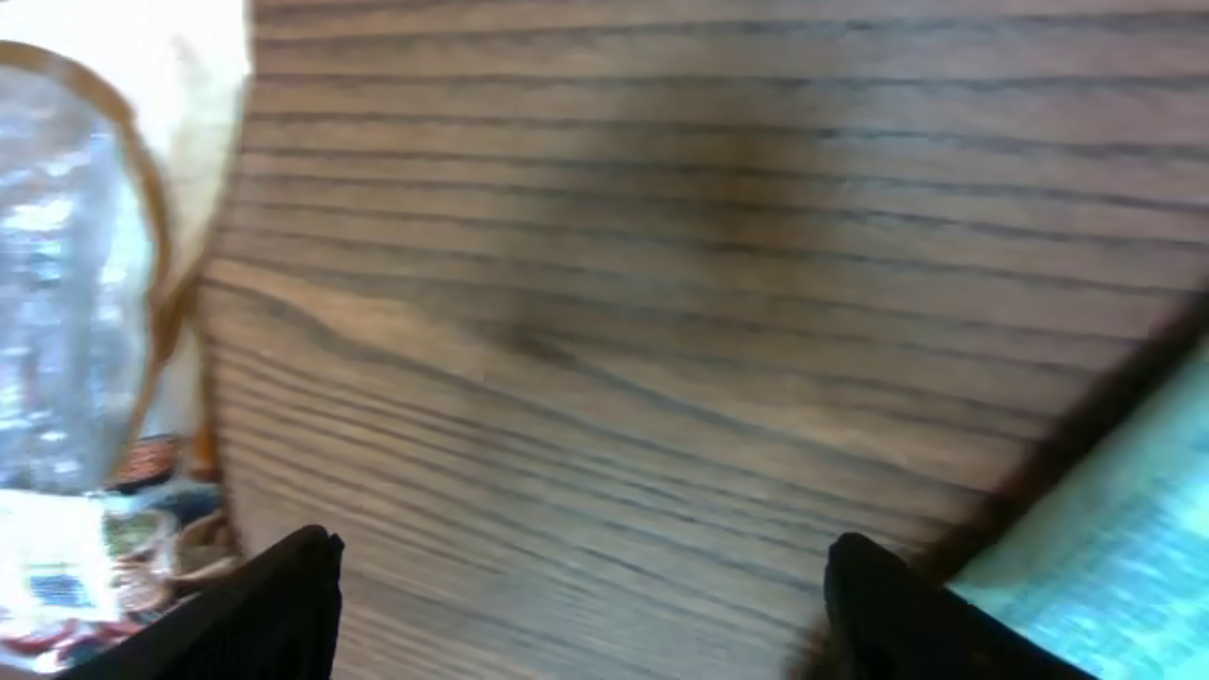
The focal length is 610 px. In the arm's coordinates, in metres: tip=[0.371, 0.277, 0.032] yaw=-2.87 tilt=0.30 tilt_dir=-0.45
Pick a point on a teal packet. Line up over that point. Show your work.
Teal packet: pixel (1134, 548)
Where the gripper would land: (639, 462)
Error right in the picture: about 0.080 m
Error up in the picture: about 0.004 m
Picture right, in the arm's axes = (cos(yaw), sin(yaw)) = (cos(-2.87), sin(-2.87)) = (-0.963, -0.268)
Picture up, in the arm's axes = (-sin(yaw), cos(yaw)) = (0.268, -0.963)
Move = error right * picture right + error up * picture up = 0.080 * (-0.963, -0.268) + 0.004 * (0.268, -0.963) = (-0.076, -0.025) m
Goal = tip + move = (0.371, 0.277) + (-0.076, -0.025) = (0.295, 0.252) m
Distance to move = sqrt((-0.076)^2 + (-0.025)^2) = 0.080 m
Lined up to begin with (within 0.02 m)? 0.080 >= 0.02, so no
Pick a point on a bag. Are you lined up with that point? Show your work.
Bag: pixel (78, 284)
Where the gripper would land: (639, 462)
Error right in the picture: about -0.120 m
Error up in the picture: about 0.036 m
Picture right, in the arm's axes = (cos(yaw), sin(yaw)) = (cos(-2.87), sin(-2.87)) = (-0.963, -0.268)
Picture up, in the arm's axes = (-sin(yaw), cos(yaw)) = (0.268, -0.963)
Move = error right * picture right + error up * picture up = -0.120 * (-0.963, -0.268) + 0.036 * (0.268, -0.963) = (0.125, -0.003) m
Goal = tip + move = (0.371, 0.277) + (0.125, -0.003) = (0.496, 0.274) m
Distance to move = sqrt(0.125^2 + (-0.003)^2) = 0.125 m
Lined up (within 0.02 m)? 0.125 >= 0.02, so no
